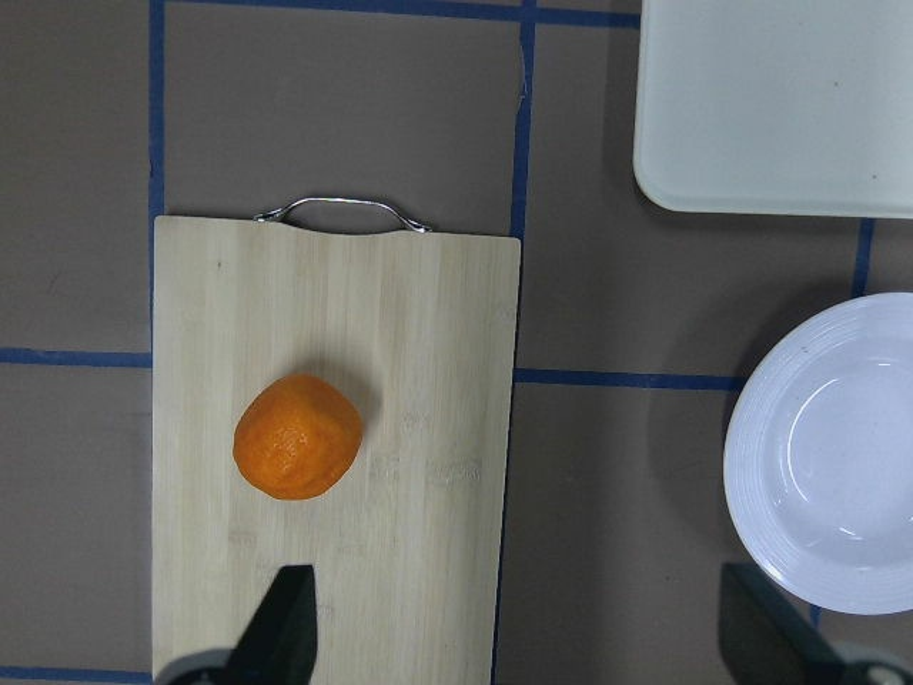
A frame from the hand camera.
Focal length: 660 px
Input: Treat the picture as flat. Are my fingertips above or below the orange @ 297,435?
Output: In the picture, the fingertips are below the orange @ 297,435.
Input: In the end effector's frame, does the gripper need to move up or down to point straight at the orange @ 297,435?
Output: The gripper should go down.
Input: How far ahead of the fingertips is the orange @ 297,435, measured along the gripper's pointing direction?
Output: 0.23 m.
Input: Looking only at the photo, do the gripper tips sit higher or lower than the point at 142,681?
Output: The gripper tips are higher in the photo.
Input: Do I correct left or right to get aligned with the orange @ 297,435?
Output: That's left.
